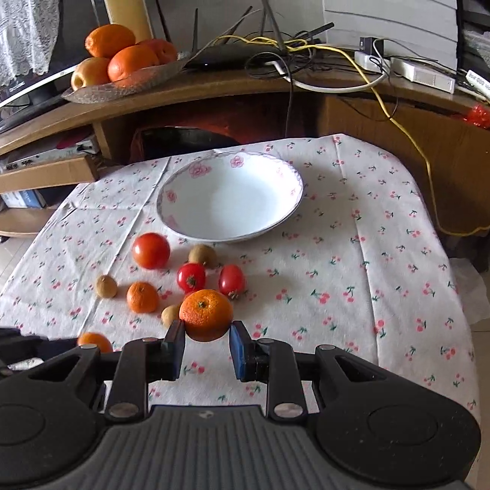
Operator: Sweeping a vertical line from the image's left edge toward its right, would it reach the power strip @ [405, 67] before the large tomato @ [150, 247]?
Robot: No
Operator: To centre the large tomato @ [150, 247] in the frame, would a right or left pan of the camera help?
Robot: Left
Operator: To set a sponge in the opposite half of the image from the part of the cloth @ [355, 273], should the robot put it in the right or left half?
Robot: Left
